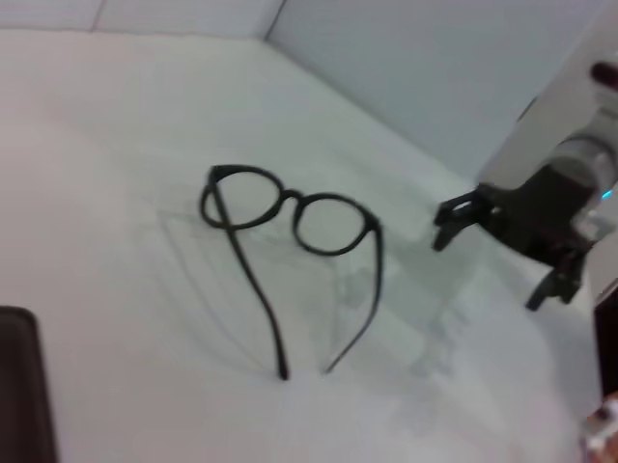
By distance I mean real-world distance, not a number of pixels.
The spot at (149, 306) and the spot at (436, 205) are 46.9 cm apart.
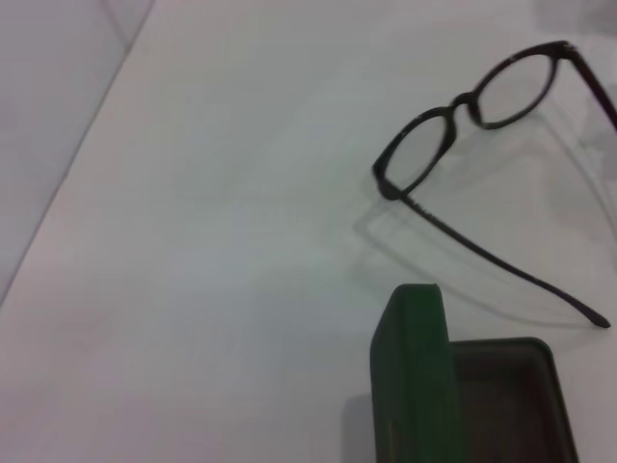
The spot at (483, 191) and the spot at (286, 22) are 24.4 cm apart.
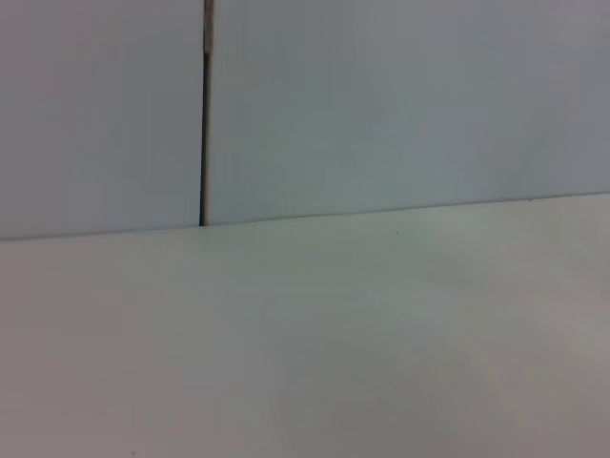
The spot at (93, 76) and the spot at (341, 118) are 14.1 cm apart.
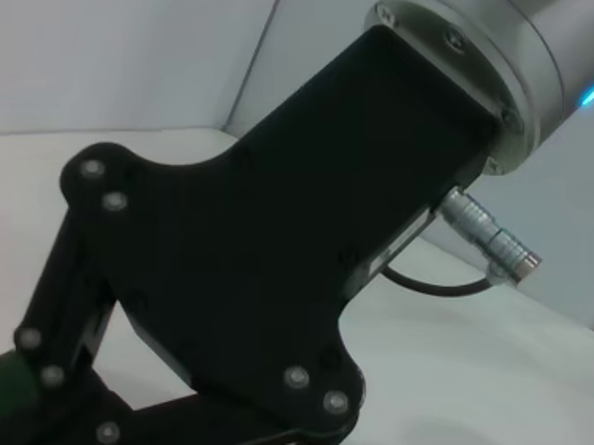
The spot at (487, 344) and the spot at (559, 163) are 22.7 cm apart.
